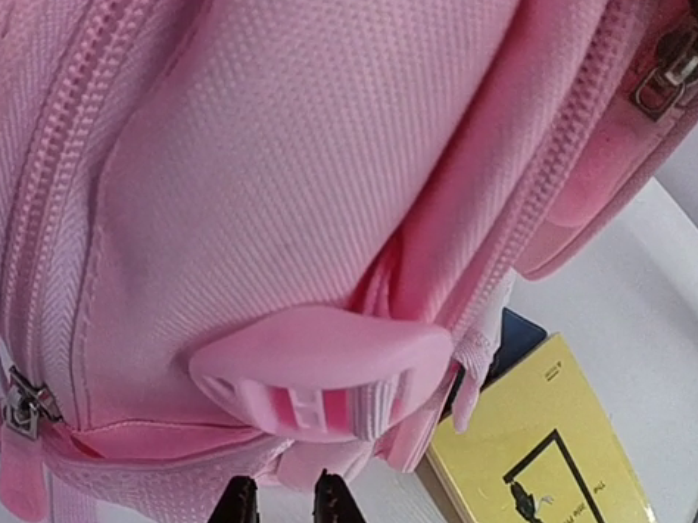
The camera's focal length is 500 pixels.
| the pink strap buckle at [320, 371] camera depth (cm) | 7.7 |
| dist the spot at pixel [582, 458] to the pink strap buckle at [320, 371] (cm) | 32.7 |
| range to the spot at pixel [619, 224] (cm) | 51.3 |
